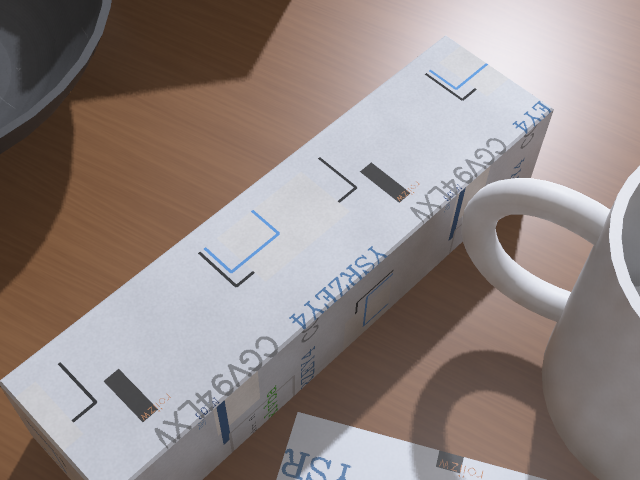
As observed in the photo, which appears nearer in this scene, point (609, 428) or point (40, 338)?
point (609, 428)

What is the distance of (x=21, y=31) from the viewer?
0.365 metres

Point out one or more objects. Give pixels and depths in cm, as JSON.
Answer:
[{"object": "mug", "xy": [586, 319], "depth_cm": 24.9}]

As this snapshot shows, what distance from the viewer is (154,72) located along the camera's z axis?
1.185ft

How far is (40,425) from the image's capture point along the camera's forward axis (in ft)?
0.797

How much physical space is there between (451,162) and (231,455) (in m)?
0.110

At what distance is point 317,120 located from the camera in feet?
1.147

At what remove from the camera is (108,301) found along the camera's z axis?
0.862 feet

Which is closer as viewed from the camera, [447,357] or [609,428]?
[609,428]

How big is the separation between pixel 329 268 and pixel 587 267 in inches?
2.76

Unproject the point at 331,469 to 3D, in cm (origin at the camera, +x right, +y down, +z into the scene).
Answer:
(0.3, 6.7, 27.8)

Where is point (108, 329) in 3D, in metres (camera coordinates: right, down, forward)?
(-0.057, 0.024, 0.258)

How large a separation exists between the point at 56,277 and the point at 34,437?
57mm

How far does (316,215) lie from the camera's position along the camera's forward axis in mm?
279

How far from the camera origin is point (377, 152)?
0.292 m

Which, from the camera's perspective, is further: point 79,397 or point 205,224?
point 205,224

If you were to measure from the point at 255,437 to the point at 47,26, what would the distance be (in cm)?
17.8

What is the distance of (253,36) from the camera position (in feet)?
1.221
